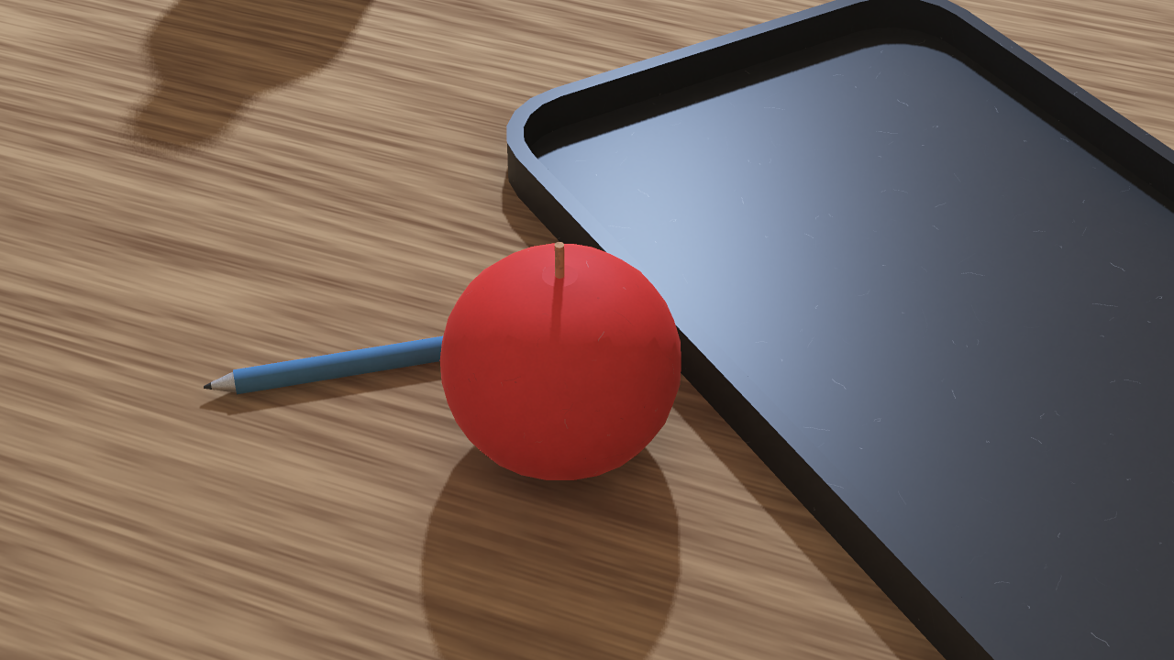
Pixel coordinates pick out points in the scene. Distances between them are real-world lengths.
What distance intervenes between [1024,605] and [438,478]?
0.527 feet

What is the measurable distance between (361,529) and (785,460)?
0.383 feet

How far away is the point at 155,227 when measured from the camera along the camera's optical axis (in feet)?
1.832

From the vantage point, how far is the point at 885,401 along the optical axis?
49.0 centimetres

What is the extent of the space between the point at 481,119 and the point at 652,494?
0.194 meters

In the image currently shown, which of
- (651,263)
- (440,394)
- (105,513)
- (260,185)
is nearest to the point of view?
(105,513)

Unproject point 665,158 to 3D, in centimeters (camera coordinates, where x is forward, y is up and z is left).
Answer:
(58.3, 5.9, -2.7)

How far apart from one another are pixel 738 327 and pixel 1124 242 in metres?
0.135

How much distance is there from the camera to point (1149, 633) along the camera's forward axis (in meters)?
0.426

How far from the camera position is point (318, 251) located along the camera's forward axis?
54.9cm

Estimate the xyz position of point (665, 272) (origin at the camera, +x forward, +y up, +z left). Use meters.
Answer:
(0.536, 0.018, -0.025)

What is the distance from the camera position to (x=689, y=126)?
0.598 meters

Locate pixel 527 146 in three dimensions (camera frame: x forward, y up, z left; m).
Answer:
(0.585, 0.064, 0.020)

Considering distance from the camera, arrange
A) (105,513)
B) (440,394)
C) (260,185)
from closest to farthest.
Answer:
(105,513)
(440,394)
(260,185)

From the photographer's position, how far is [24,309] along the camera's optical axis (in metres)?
0.527

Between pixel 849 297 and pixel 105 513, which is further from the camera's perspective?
pixel 849 297

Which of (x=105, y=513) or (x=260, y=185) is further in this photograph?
(x=260, y=185)

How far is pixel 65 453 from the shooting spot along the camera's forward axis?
1.571ft

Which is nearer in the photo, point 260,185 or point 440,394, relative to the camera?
point 440,394

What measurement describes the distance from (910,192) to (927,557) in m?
0.163

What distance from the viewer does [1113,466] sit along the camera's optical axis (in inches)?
18.52

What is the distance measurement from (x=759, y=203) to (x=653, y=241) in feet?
0.137

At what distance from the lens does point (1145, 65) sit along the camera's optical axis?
63.4 centimetres
